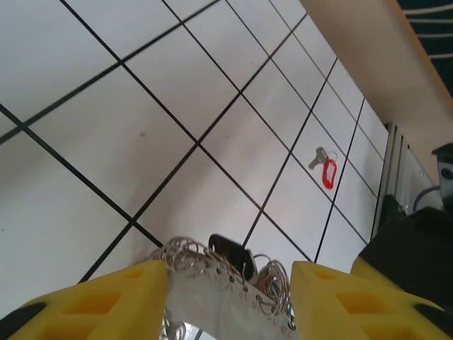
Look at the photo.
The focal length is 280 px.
- In a horizontally flipped print of this photo, which half, right or left, should you tell a friend to check for the red tag located at [329, 170]?
1: left 2: right
- 1
- Would lifting the key located at [321, 157] straight up in the picture leave it on the left side of the image?
1: yes 2: no
- 2
